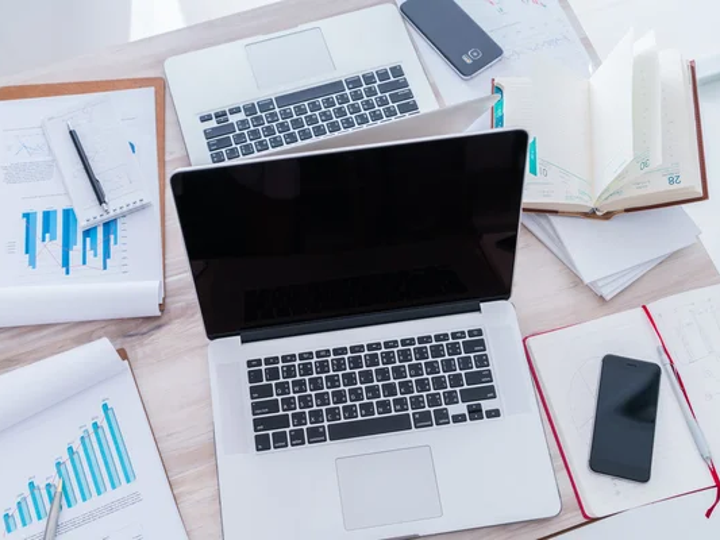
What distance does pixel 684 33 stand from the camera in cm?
207

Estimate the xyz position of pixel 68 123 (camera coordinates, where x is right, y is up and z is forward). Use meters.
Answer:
(-0.43, 0.22, 1.15)

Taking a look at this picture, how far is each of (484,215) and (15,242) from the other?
0.65 metres

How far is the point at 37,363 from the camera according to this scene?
1.01m

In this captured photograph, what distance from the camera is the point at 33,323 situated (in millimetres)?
1043

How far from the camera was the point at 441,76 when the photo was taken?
4.01 ft

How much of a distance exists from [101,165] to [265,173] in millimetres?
396

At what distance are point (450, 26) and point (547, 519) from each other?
2.48 ft

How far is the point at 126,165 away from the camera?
44.5 inches

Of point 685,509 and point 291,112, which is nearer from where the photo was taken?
point 291,112

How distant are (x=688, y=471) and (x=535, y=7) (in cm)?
75

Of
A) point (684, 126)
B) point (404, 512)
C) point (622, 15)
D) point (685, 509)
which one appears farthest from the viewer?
point (622, 15)

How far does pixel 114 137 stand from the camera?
115 cm

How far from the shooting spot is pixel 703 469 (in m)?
0.96

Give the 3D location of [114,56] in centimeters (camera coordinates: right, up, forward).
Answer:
(-39, 34, 122)

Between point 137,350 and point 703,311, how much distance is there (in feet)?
2.51

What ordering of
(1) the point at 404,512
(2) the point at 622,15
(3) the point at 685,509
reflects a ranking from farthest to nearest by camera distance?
(2) the point at 622,15 → (3) the point at 685,509 → (1) the point at 404,512

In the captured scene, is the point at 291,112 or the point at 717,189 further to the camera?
the point at 717,189

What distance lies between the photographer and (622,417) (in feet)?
3.24

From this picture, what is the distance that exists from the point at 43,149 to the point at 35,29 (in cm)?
115

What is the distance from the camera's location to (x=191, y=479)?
970mm

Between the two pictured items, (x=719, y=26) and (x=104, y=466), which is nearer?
(x=104, y=466)

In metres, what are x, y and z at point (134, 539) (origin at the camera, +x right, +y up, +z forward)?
(-0.27, -0.32, 0.93)
